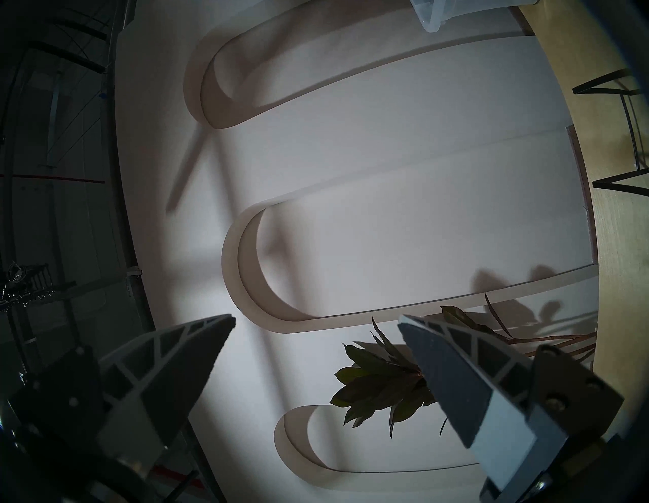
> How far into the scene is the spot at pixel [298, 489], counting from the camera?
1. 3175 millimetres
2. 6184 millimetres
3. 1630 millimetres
3.
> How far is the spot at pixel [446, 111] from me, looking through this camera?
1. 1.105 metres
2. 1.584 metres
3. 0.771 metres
1.
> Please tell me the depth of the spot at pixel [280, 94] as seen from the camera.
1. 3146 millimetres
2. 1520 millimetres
2.
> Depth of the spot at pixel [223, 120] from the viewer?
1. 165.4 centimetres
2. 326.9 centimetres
1.
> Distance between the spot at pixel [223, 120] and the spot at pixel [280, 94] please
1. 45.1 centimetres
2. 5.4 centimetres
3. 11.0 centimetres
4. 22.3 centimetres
1.
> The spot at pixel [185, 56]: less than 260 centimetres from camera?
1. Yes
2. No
1.
